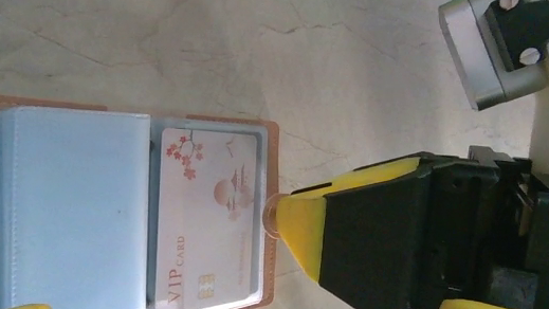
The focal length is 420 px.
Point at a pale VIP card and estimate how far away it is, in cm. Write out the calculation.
Pixel: (208, 166)
Opposite edges: (202, 308), (210, 131)
Size in pixels = √((210 - 202)² + (308 - 131)²) = 177 px
Actual size ≈ 8.5 cm
Distance = focal length · actual size / size in pixels = 420 · 8.5 / 177 = 20.2 cm
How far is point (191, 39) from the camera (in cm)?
20.3
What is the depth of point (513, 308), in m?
0.118
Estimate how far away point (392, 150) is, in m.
0.307
